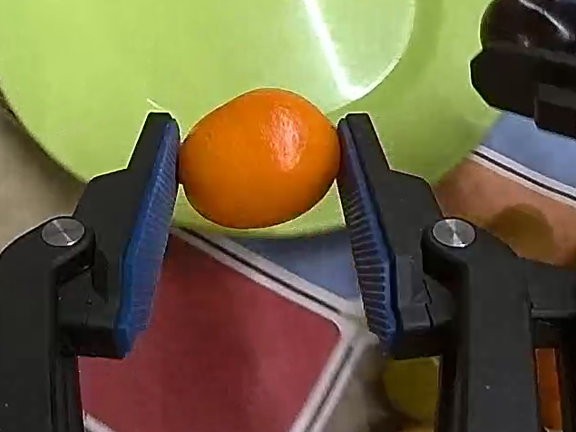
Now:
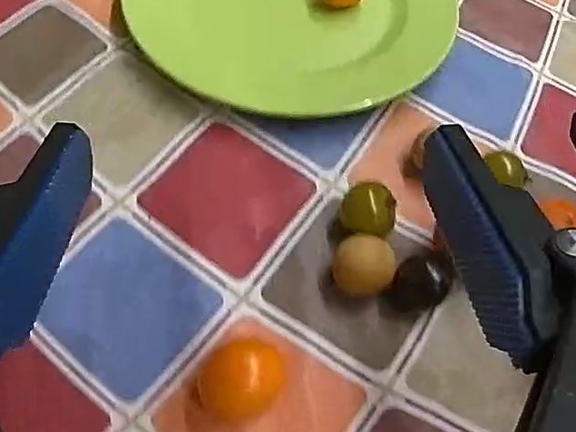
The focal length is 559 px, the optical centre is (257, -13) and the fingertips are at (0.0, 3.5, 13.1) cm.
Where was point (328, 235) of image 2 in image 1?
[368, 413]
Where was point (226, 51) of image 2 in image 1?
[161, 95]
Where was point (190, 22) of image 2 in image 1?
[98, 35]
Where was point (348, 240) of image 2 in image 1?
out of view
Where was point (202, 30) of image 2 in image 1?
[119, 50]
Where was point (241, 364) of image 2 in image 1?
out of view
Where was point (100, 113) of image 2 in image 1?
out of view
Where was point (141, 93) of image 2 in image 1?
[32, 188]
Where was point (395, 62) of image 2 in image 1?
[442, 84]
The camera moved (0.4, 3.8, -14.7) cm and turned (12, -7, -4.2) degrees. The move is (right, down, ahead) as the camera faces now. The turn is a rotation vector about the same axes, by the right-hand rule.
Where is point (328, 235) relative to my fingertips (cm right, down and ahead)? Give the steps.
Match in image 1: (368, 413)
Lens distortion: too large to triangulate
Depth ≈ 24.6 cm
Right of the camera ≈ 3.4 cm
Down from the camera ≈ 11.8 cm
From the fingertips = (right, down, depth) − fingertips = (3.4, 11.8, 24.6) − (0.0, 3.5, 13.1) = (3.4, 8.3, 11.5) cm
Is that point where the fingertips would close? no
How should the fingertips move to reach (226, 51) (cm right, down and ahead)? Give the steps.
Match in image 1: (161, 95)
Lens distortion: small
With the camera's turn undone = (161, 95) rotated by (-12, 7, 4.2) degrees = (214, 216)
Disparity in y = 216 − 51 = 165 px
Pixels from centre = 216 − (-13) = 229 px
Depth = (focal length × move down − pixels from centre × move ahead) / disparity = (559 × 3.8 − 229 × (-14.7)) / 165 = (2124.2 − (-3366.3)) / 165 = 5490.5 / 165 = 33.3 cm
Right of the camera = (x − centre x) × depth / focal length = (226 − 257) × 33.3 / 559 = -1.8 cm
Down from the camera = (y − centre y) × depth / focal length = (51 − (-13)) × 33.3 / 559 = 3.8 cm
From the fingertips = (right, down, depth) − fingertips = (-1.8, 3.8, 33.3) − (0.0, 3.5, 13.1) = (-1.8, 0.3, 20.2) cm
Is that point where the fingertips would close? no
